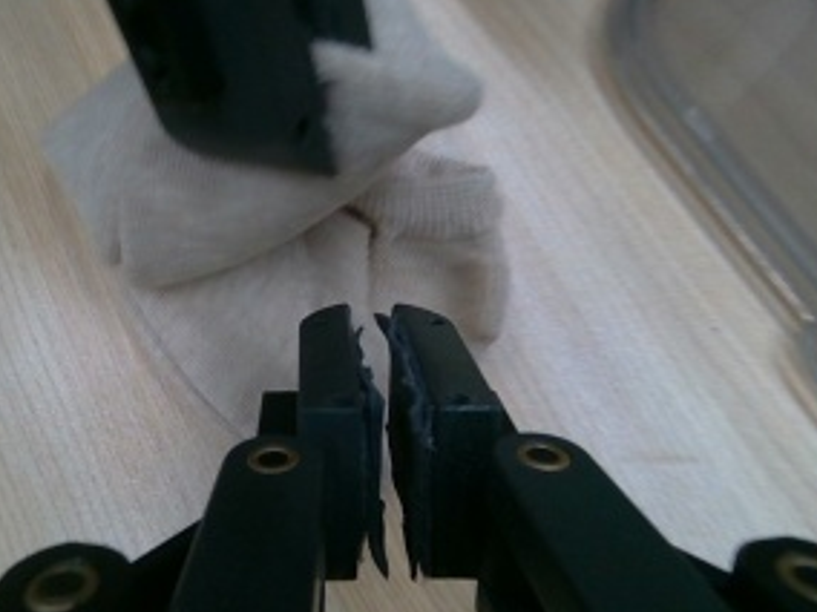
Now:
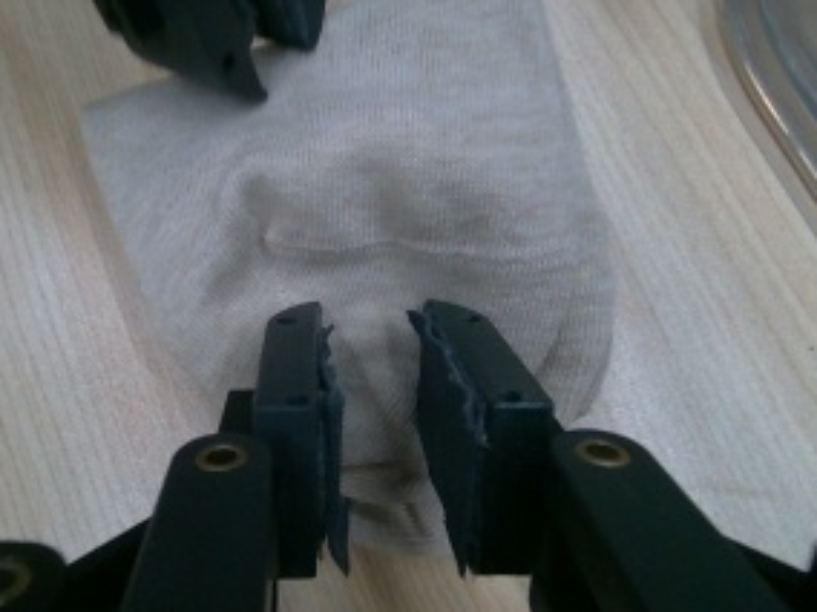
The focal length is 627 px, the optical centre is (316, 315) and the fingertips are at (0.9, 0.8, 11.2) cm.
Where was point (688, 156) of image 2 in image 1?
[593, 175]
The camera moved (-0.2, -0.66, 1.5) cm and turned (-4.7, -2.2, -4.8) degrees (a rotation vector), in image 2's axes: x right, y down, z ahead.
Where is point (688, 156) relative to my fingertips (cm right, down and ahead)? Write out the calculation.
Same point in image 1: (593, 175)
Lens distortion: small
Corrected for the turn = (593, 175) rotated by (4.7, 2.2, 4.8) degrees = (642, 143)
Shift in x = 642 − 688 = -46 px
Pixels from centre = 642 − 316 = 326 px
Depth = (focal length × move right − pixels from centre × move ahead) ÷ shift = (627 × (-0.2) − 326 × 1.5) ÷ (-46) = (-125.4 − 489) ÷ (-46) = -614.4 ÷ (-46) = 13.4 cm
Right of the camera = (x − centre x) × depth ÷ focal length = (688 − 316) × 13.4 ÷ 627 = 8.0 cm
Down from the camera = (y − centre y) × depth ÷ focal length = (156 − 315) × 13.4 ÷ 627 = -3.4 cm
Offset = (right, down, depth) − fingertips = (8.0, -3.4, 13.4) − (0.9, 0.8, 11.2) = (7.1, -4.2, 2.2) cm
Would closing now pinch that exact spot? no
